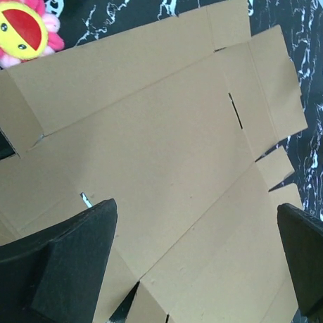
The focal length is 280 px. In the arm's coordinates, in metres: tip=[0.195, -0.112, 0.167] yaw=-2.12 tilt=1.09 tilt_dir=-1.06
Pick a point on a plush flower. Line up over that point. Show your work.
Plush flower: pixel (18, 28)
Where the gripper would land: (86, 191)
Gap right in the picture ≈ -0.063 m
Gap up in the picture ≈ 0.127 m
Picture right, in the arm's axes = (cos(yaw), sin(yaw)) = (cos(-2.12), sin(-2.12)) = (-0.522, -0.853)
Picture up, in the arm's axes = (-sin(yaw), cos(yaw)) = (0.853, -0.522)
Move = gap right × picture right + gap up × picture up = -0.063 × (-0.522, -0.853) + 0.127 × (0.853, -0.522) = (0.141, -0.013) m
Goal = tip + move = (0.195, -0.112) + (0.141, -0.013) = (0.336, -0.125) m
Length of the move = √(0.141² + (-0.013)²) = 0.142 m
Lined up to begin with (within 0.02 m)? 0.142 ≥ 0.02, so no
